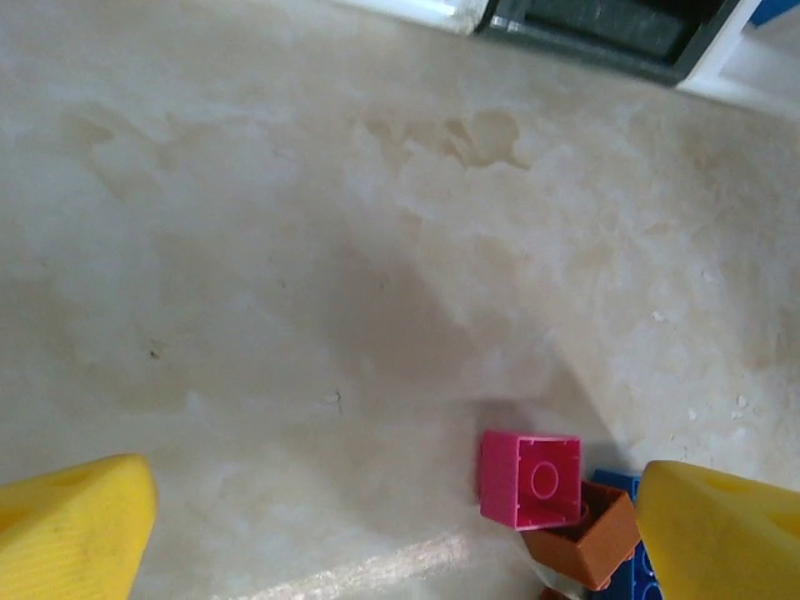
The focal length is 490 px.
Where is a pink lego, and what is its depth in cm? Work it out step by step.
Position in the image: (529, 474)
Opposite edges: (479, 480), (579, 480)
Size in pixels = 579 - 479 = 100 px
Physical size ~ 3.7 cm
Depth = focal length * physical size / size in pixels = 490 * 3.7 / 100 = 18.1 cm
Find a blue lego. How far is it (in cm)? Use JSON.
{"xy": [634, 581], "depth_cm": 19.1}
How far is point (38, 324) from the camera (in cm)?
13.2
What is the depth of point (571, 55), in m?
0.204
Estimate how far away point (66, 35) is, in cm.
14.3
